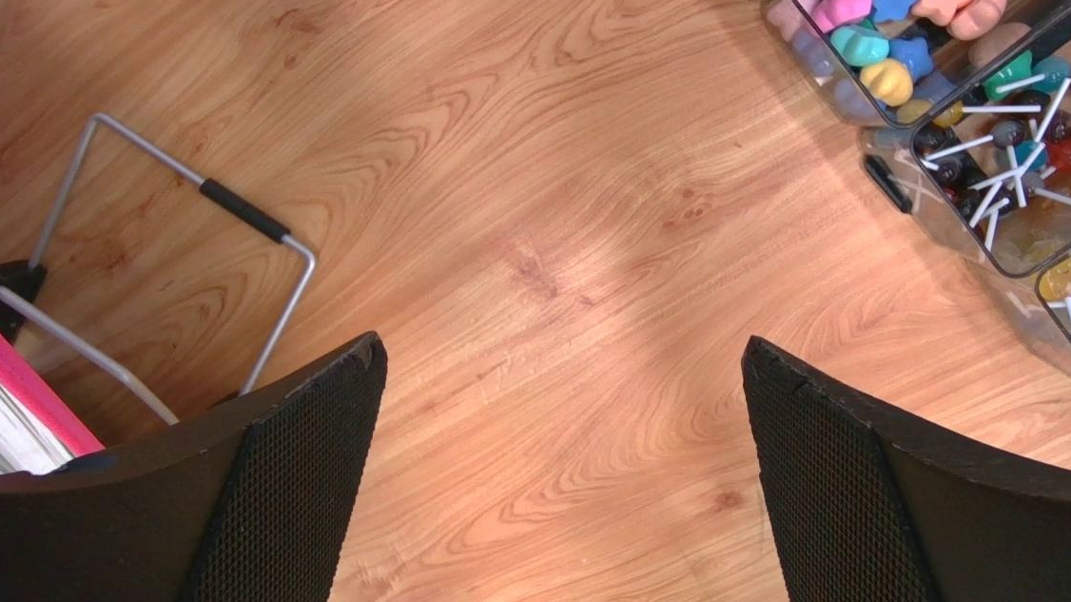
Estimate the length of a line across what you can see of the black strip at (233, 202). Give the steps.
Actual size ≈ 5.4 cm
Endpoints: (203, 183), (284, 236)
Size in the image = sqrt((284 - 203)^2 + (236 - 183)^2) = 97 px
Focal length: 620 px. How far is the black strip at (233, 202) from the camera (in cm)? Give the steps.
Depth = focal length * actual size / size in the image = 620 * 5.4 / 97 = 34.5 cm
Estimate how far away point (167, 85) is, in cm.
34.0
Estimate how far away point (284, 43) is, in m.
0.327
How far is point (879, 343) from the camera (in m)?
0.323
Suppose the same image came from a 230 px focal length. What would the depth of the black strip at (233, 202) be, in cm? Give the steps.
Depth = focal length * actual size / size in the image = 230 * 5.4 / 97 = 12.8 cm
